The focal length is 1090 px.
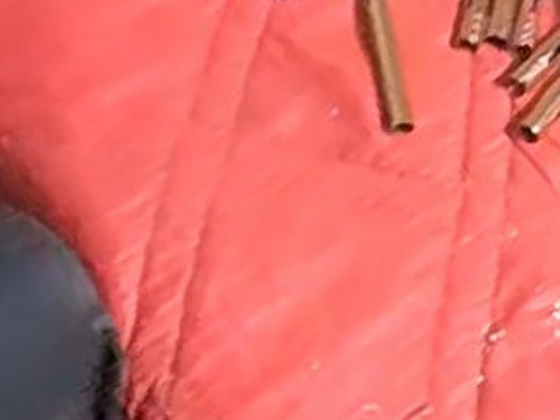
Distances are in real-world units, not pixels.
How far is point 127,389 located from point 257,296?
2.12 inches

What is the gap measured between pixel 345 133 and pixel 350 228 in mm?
39

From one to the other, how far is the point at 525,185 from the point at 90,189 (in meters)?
0.160

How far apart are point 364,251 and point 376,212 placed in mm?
17

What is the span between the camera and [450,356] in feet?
1.237

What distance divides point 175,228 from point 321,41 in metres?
0.097

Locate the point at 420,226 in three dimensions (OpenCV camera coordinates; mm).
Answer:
(52, 6, 398)

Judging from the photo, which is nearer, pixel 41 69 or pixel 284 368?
pixel 284 368

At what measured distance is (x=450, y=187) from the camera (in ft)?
1.330

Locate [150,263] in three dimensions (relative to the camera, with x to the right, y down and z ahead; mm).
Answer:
(-45, 19, 391)

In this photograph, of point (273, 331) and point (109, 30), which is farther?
point (109, 30)

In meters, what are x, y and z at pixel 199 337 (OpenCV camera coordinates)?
(-0.027, 0.043, 0.378)

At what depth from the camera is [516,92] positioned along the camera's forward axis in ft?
1.370

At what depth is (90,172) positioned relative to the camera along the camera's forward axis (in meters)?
0.405

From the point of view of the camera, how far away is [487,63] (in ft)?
1.394

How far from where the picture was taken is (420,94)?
1.377 ft

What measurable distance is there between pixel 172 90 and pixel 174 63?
0.51 inches

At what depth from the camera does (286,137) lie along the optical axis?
0.412 metres

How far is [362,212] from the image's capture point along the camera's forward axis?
40.0cm

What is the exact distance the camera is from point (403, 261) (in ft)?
1.286

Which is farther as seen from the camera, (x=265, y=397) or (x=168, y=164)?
(x=168, y=164)
